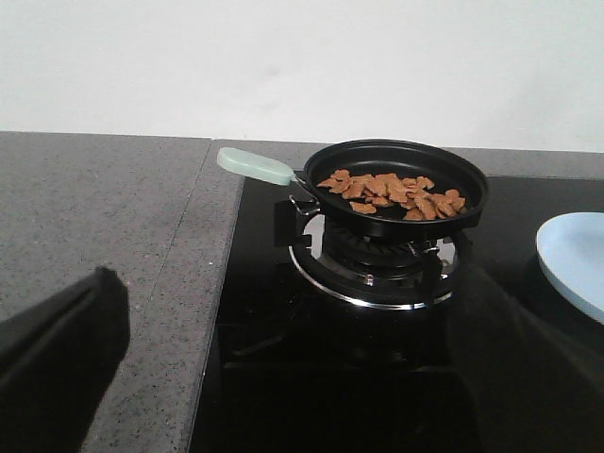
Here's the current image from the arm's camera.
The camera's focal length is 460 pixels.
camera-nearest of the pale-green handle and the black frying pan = The pale-green handle.
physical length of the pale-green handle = 6 cm.
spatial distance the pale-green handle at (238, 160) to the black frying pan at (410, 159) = 20 cm.
